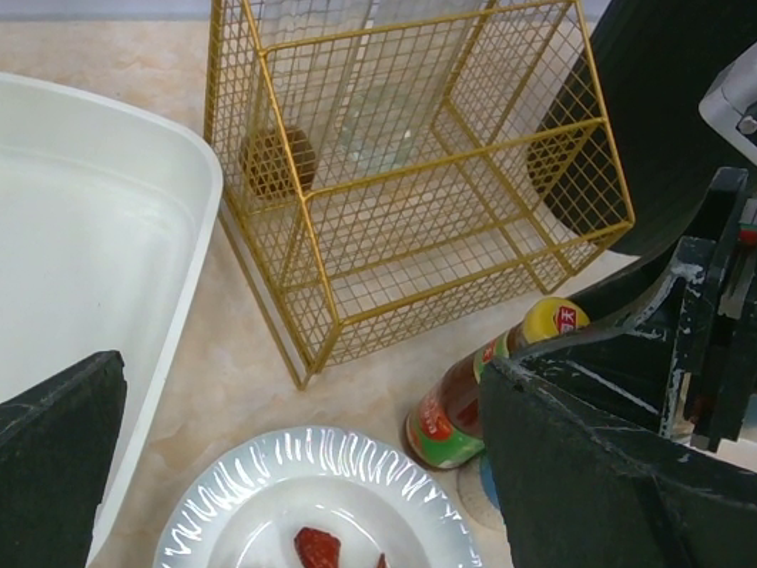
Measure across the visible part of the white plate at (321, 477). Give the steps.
Actual size ≈ 19.3 cm
Edge pixels: (164, 530), (468, 530)
Size in pixels = 468 − 164 = 304 px
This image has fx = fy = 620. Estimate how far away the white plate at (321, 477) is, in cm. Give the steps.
Distance from the camera = focal length × actual size ÷ size in pixels = 620 × 19.3 ÷ 304 = 39.4 cm
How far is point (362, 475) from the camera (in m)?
0.411
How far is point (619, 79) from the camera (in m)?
0.490
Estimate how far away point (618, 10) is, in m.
0.486
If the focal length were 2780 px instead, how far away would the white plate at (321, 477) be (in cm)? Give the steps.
Distance from the camera = focal length × actual size ÷ size in pixels = 2780 × 19.3 ÷ 304 = 176.5 cm
